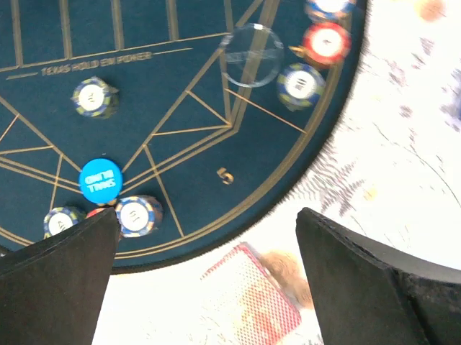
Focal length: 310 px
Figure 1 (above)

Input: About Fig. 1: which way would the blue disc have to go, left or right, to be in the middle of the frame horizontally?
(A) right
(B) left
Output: (A)
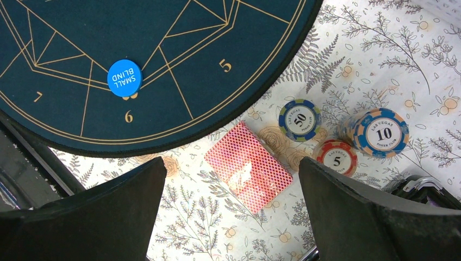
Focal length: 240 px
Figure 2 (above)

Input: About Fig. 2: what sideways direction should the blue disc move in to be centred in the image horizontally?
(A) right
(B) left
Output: (A)
